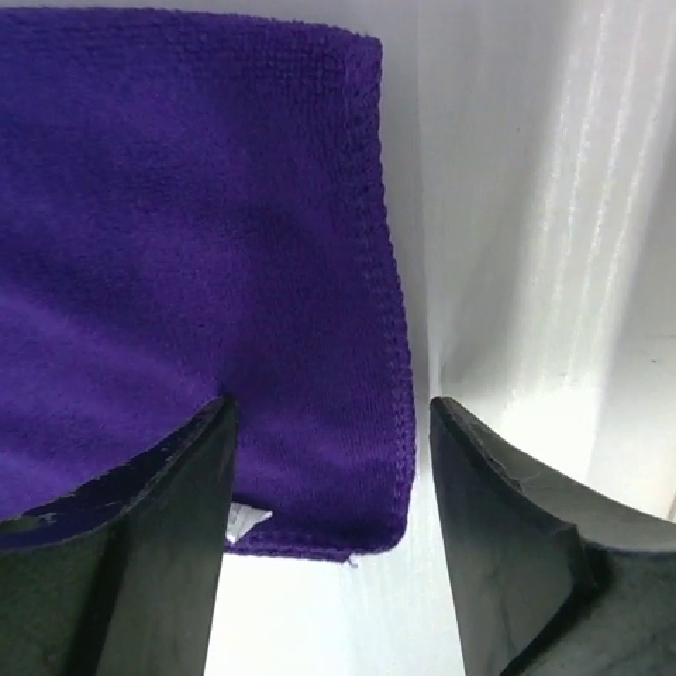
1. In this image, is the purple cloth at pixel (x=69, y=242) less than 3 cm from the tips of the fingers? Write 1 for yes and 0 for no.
0
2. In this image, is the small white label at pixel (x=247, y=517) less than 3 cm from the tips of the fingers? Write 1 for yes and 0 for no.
0
